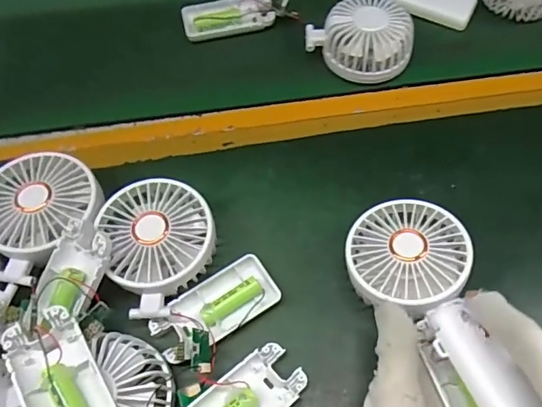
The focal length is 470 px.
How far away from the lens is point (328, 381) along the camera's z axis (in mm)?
337

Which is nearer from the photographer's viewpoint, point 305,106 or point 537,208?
point 537,208

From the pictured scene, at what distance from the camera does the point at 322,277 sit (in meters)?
0.372

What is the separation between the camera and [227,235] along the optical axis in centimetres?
38.5

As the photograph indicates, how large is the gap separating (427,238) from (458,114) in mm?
170

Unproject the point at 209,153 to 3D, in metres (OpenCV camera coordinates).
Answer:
(-0.055, -0.045, 0.436)

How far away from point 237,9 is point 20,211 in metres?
0.307

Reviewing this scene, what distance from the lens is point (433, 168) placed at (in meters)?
0.418

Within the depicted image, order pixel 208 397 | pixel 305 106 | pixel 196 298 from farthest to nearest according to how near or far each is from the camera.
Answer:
pixel 305 106, pixel 196 298, pixel 208 397

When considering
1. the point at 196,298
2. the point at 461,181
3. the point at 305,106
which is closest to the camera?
the point at 196,298

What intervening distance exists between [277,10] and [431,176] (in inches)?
9.73

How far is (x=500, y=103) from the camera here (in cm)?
44.0

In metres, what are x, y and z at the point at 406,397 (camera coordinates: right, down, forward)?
(0.080, 0.114, 0.266)

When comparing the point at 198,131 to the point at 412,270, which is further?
the point at 198,131

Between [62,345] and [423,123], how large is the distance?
0.350 m

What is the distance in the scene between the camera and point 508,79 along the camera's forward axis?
17.67 inches

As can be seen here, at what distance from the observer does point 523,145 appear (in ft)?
1.382

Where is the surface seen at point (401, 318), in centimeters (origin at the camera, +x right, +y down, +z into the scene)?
(8.4, 7.3, 29.2)

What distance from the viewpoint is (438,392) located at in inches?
11.43

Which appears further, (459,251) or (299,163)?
(299,163)

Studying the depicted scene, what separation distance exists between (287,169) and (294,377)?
184mm

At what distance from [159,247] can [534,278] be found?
290 mm

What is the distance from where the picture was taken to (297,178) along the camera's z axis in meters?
0.424
